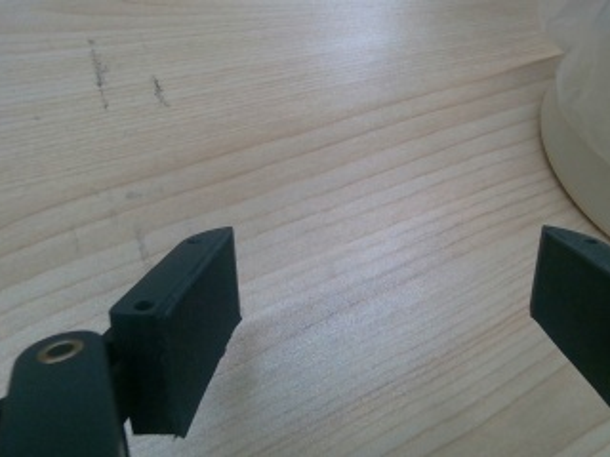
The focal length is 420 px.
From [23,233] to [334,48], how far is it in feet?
0.49

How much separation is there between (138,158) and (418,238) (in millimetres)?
111

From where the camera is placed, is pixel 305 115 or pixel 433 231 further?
pixel 305 115

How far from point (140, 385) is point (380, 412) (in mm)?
82

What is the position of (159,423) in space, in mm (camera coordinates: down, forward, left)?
(32, 70, 24)

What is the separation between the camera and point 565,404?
0.13 meters

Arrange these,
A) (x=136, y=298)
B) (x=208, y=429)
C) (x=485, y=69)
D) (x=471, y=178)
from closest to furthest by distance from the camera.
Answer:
(x=136, y=298) < (x=208, y=429) < (x=471, y=178) < (x=485, y=69)

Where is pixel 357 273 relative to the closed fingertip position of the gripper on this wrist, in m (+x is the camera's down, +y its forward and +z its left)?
(0.008, 0.035, 0.001)

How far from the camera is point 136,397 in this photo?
0.07 m

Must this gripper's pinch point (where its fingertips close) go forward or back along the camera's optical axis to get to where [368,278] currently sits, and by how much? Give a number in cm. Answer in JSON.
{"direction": "forward", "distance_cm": 3.4}

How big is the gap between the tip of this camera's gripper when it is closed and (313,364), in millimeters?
44

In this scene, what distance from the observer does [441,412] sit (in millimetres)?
126

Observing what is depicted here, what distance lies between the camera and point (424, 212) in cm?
16.1

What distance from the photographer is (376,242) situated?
0.503 feet

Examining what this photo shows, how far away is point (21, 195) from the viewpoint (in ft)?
0.51

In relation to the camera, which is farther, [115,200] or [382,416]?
[115,200]

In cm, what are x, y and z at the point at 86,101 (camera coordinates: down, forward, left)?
(-5.1, 17.5, 8.8)

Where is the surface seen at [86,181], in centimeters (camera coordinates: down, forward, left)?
(-1.7, 15.8, 7.9)

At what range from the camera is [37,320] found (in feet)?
0.44

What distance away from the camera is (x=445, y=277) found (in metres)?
0.15

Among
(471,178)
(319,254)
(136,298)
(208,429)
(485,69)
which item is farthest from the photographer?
(485,69)

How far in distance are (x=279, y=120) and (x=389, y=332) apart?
0.10 metres

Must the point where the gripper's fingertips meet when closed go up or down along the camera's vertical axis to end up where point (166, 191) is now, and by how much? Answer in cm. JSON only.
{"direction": "up", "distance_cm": 2.1}

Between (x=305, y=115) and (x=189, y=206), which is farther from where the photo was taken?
(x=305, y=115)

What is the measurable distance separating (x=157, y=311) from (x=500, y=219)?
14.1cm

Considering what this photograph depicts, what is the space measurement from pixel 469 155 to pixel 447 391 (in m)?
0.10

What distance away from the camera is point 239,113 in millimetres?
178
